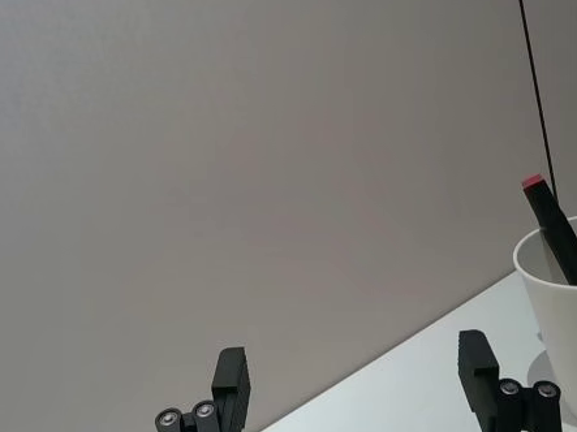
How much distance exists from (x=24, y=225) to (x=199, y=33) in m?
0.16

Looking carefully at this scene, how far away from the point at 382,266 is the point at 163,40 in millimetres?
238

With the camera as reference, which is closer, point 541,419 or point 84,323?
point 541,419

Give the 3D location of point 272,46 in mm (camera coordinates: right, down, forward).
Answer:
(-11, -118, 353)

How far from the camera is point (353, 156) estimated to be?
393 millimetres

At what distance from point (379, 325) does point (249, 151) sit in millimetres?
185

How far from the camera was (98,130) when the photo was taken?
12.57 inches

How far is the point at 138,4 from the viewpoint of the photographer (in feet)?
1.03

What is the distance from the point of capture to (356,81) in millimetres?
383

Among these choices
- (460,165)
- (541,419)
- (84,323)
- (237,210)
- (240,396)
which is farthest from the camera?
(460,165)

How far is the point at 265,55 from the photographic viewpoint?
1.155 feet

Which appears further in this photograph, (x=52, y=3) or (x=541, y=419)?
(x=52, y=3)

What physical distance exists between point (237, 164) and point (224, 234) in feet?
0.16

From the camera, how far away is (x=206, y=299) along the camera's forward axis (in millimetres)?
366

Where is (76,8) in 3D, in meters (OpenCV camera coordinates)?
(-0.124, -0.122, 0.303)

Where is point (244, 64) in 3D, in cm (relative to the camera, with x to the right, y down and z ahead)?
(-3.0, -10.3, 34.7)

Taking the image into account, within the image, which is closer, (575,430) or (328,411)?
(575,430)

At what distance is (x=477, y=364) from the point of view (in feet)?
0.52

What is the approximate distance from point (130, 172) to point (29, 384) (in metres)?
0.14

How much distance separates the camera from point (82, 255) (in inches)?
12.94

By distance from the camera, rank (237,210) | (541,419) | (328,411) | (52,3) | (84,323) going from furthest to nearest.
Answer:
(328,411) > (237,210) > (84,323) > (52,3) > (541,419)

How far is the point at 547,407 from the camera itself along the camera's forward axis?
14.3 cm

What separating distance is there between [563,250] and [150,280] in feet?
0.86
